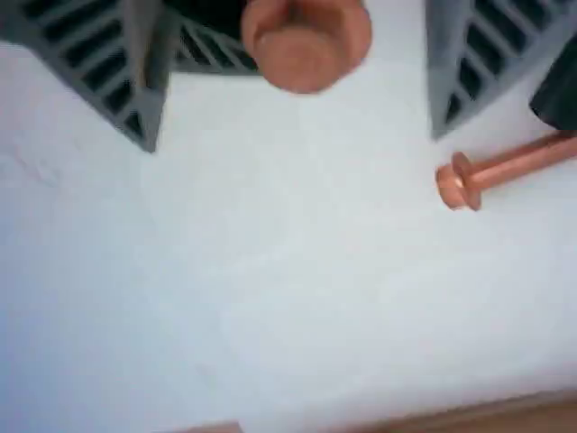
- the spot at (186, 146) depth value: 289 mm
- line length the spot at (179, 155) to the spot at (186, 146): 8 mm
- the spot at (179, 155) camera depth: 287 mm
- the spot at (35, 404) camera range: 211 mm
